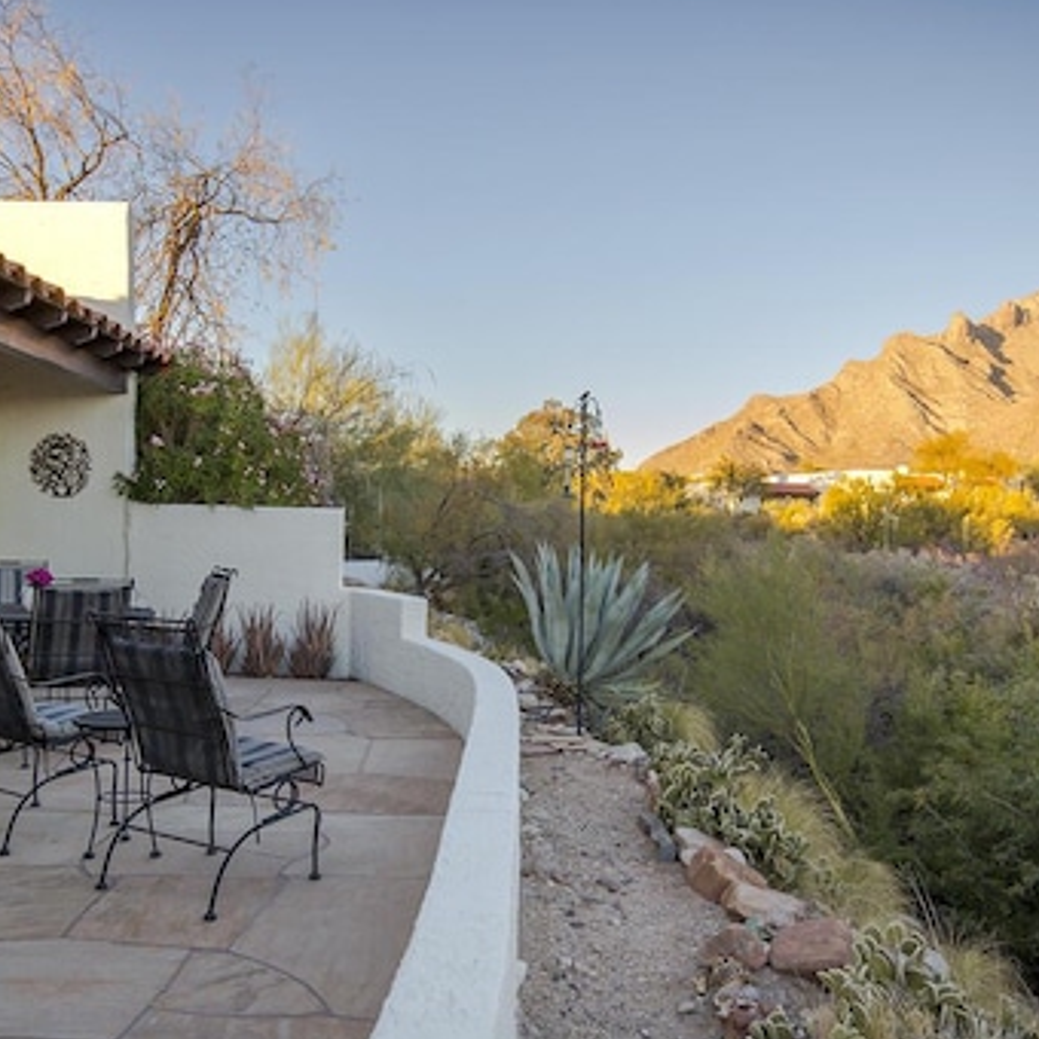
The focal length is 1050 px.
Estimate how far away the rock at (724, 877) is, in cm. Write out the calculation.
Edge pixels: (703, 848), (760, 888)
True size ≈ 30.1 cm
Size in pixels = √((760 - 703)² + (888 - 848)²) = 70 px
Distance from the camera = focal length · true size / size in pixels = 1050 · 30.1 / 70 = 451.5 cm
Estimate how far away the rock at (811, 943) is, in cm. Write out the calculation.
Edge pixels: (769, 947), (852, 947)
True size ≈ 30.0 cm
Size in pixels = 852 - 769 = 83 px
Distance from the camera = focal length · true size / size in pixels = 1050 · 30.0 / 83 = 379.5 cm
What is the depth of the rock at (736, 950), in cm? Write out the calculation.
Edge pixels: (704, 948), (769, 948)
True size ≈ 23.5 cm
Size in pixels = 769 - 704 = 65 px
Distance from the camera = focal length · true size / size in pixels = 1050 · 23.5 / 65 = 379.6 cm
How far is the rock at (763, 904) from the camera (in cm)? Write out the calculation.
Edge pixels: (723, 891), (805, 919)
True size ≈ 34.9 cm
Size in pixels = √((805 - 723)² + (919 - 891)²) = 87 px
Distance from the camera = focal length · true size / size in pixels = 1050 · 34.9 / 87 = 421.2 cm
